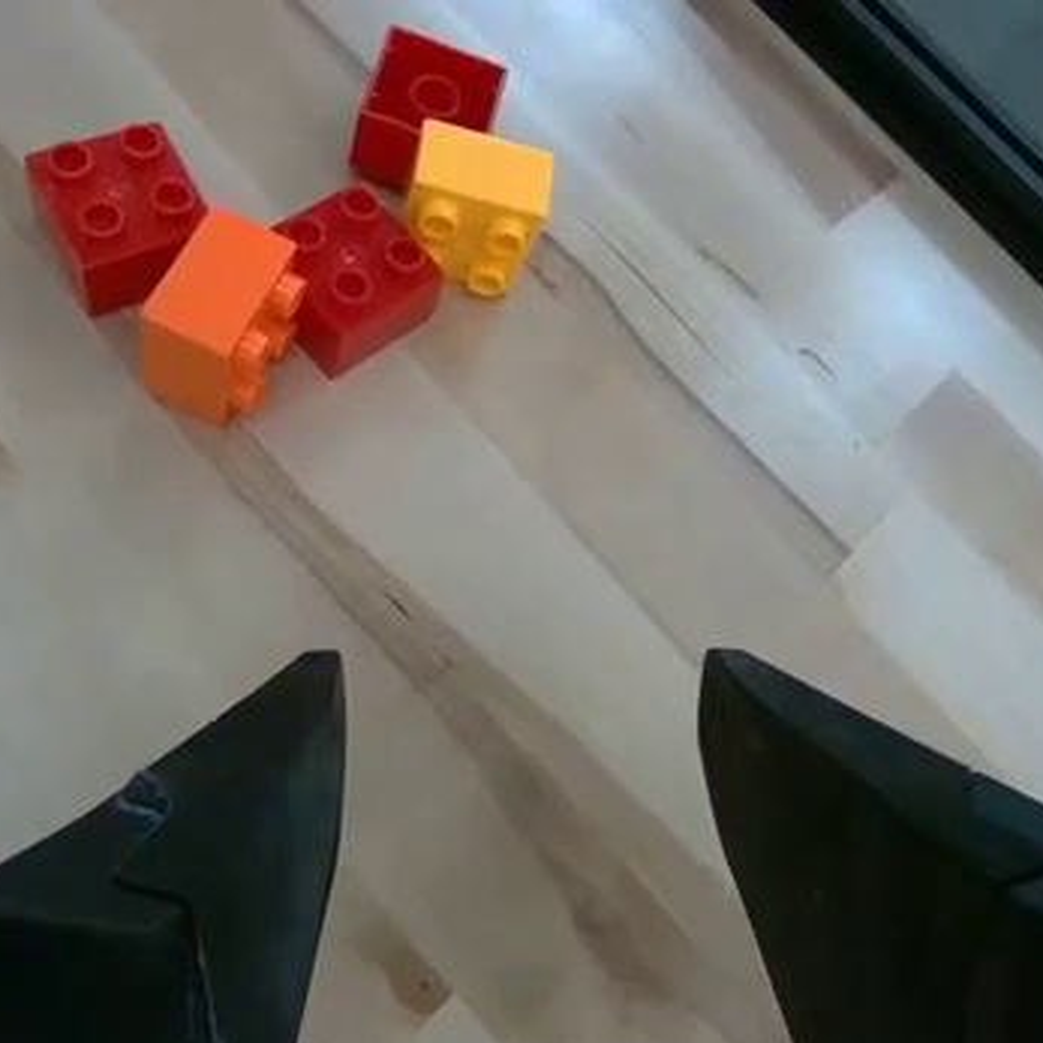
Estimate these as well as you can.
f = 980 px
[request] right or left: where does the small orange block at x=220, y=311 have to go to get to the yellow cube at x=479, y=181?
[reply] right
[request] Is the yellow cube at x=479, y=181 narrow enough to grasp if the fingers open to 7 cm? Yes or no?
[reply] yes
